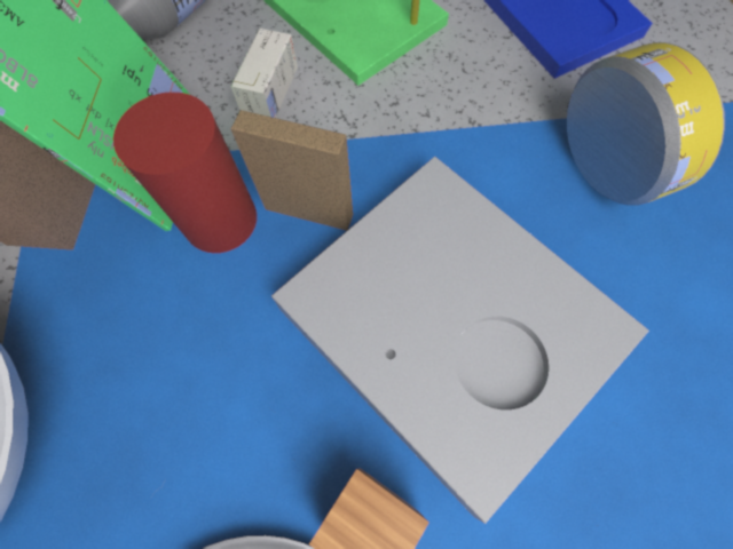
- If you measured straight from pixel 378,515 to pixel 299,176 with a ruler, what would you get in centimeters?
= 16.8
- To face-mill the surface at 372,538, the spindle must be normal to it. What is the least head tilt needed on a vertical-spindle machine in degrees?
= 0
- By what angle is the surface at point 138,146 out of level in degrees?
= 0
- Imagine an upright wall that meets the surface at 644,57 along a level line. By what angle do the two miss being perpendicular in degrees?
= 25
